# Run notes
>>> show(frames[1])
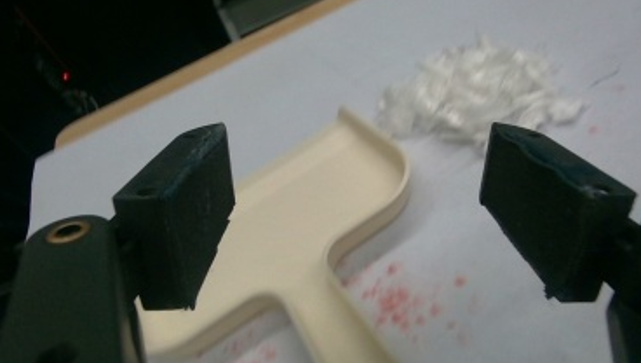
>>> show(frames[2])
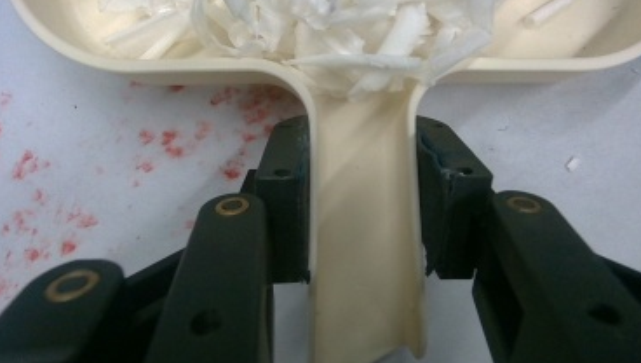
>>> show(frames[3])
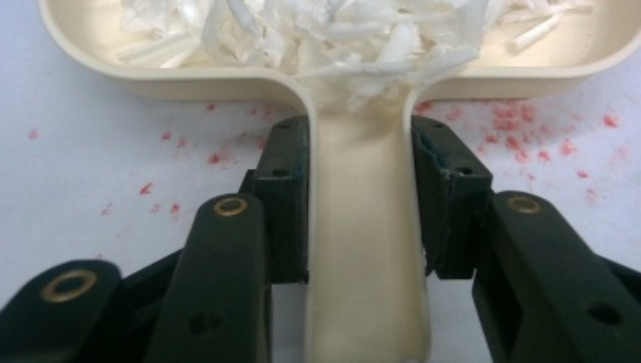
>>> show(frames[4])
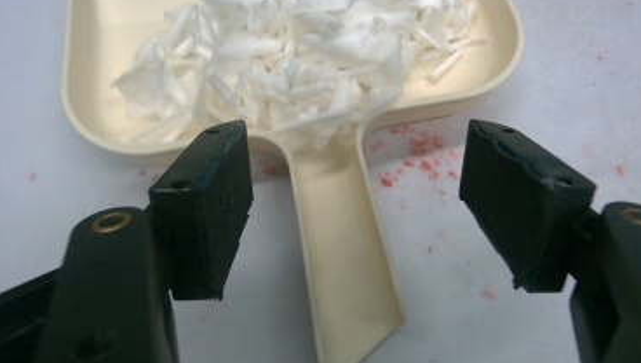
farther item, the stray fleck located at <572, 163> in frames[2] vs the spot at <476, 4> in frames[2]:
stray fleck located at <572, 163> in frames[2]
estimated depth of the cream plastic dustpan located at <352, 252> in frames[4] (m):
0.136
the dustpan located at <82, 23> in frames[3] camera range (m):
0.107
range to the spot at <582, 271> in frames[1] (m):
0.077
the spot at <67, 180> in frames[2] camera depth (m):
0.118
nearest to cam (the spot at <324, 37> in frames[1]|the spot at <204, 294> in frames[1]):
spot at <204, 294> in frames[1]
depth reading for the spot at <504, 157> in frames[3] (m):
0.120
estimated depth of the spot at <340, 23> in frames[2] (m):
0.084
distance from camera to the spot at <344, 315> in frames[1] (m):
0.180
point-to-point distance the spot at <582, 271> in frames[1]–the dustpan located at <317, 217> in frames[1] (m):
0.159
